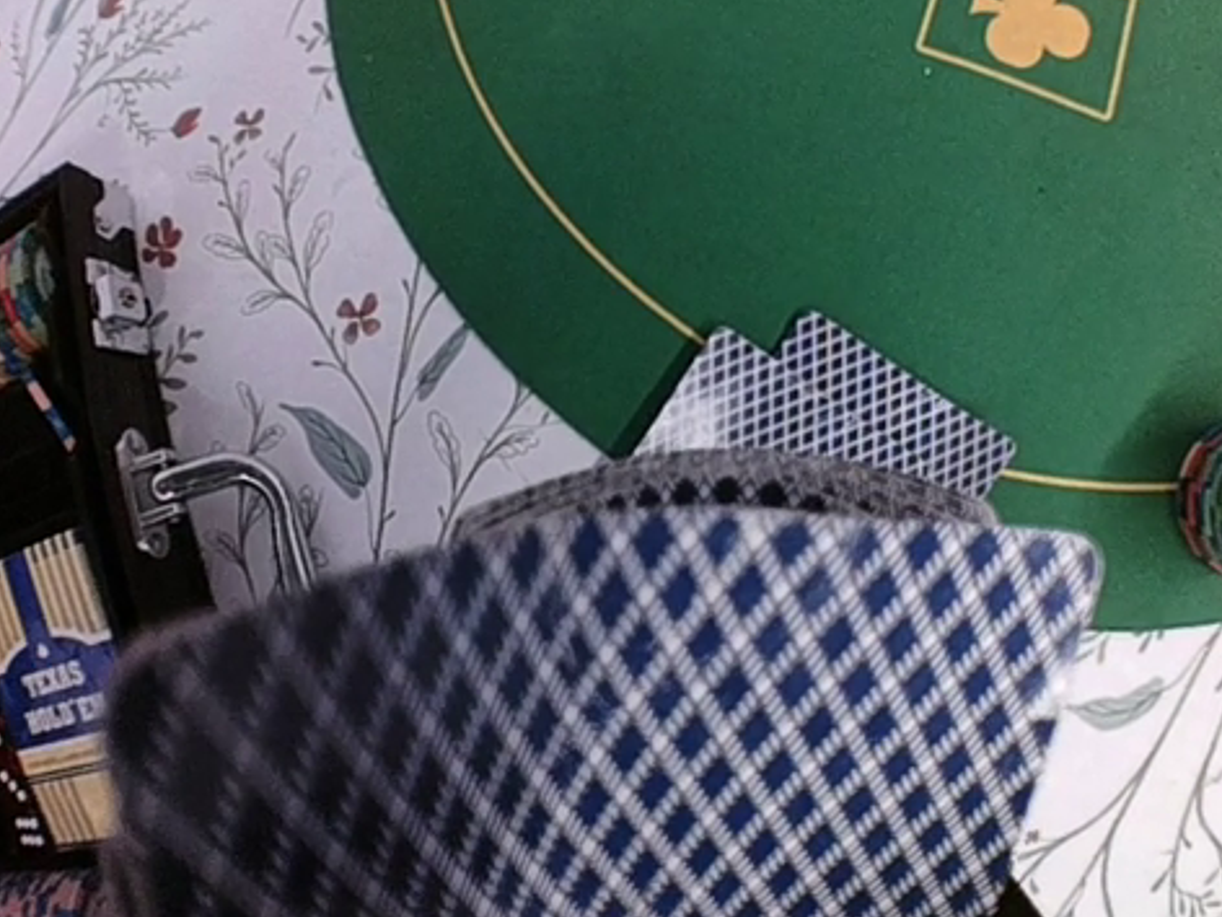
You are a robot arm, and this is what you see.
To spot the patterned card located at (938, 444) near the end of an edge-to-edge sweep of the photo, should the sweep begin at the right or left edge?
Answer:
left
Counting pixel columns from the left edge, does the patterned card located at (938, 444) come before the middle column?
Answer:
no
